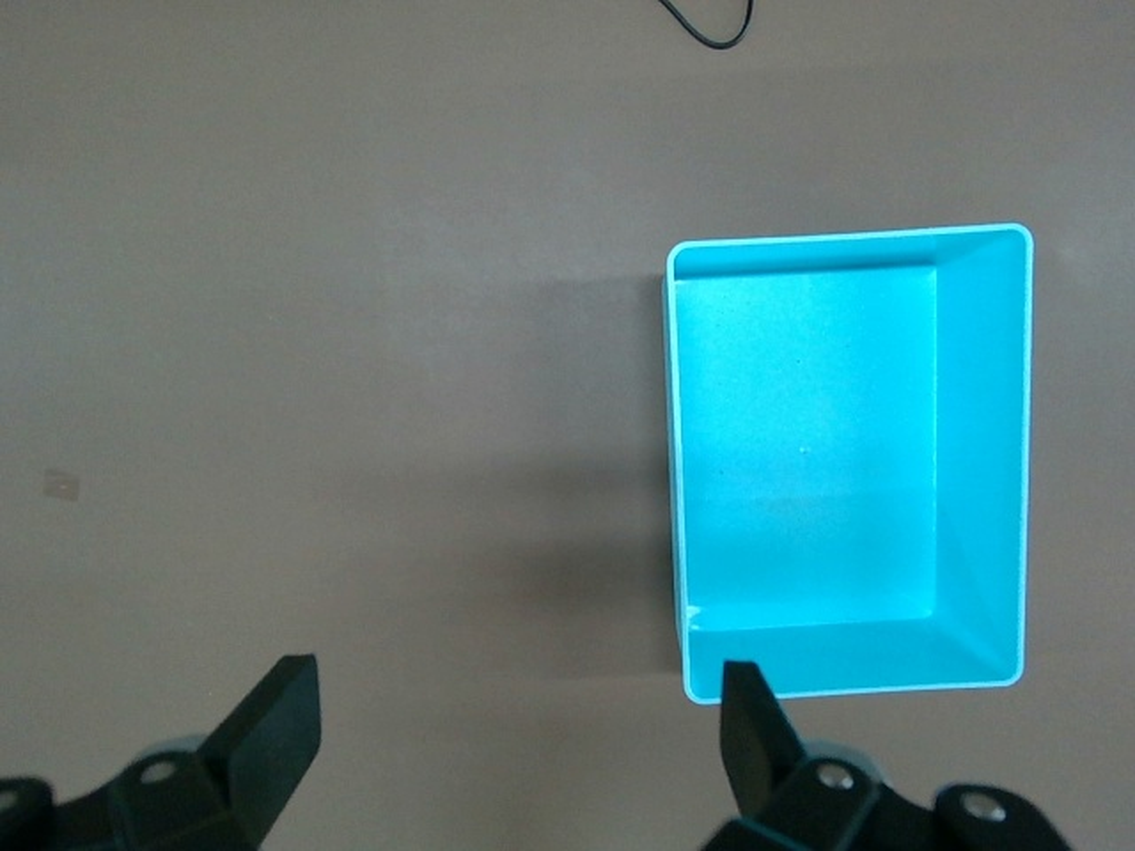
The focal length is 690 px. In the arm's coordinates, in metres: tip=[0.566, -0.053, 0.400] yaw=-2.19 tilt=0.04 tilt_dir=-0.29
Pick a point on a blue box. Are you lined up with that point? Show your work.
Blue box: pixel (850, 240)
Spot straight below the gripper: (560, 460)
Error right in the image ≈ 0.197 m
Error up in the image ≈ 0.159 m
Image right, in the arm's axes = (cos(yaw), sin(yaw)) = (cos(-2.19), sin(-2.19)) = (-0.580, -0.814)
Image up, in the arm's axes = (-sin(yaw), cos(yaw)) = (0.814, -0.580)
Move = error right × image right + error up × image up = 0.197 × (-0.580, -0.814) + 0.159 × (0.814, -0.580) = (0.015, -0.253) m
Target = tip + move = (0.566, -0.053) + (0.015, -0.253) = (0.581, -0.306) m
Length of the move = √(0.015² + (-0.253)²) = 0.253 m
Lined up (within 0.02 m)? 0.253 ≥ 0.02, so no
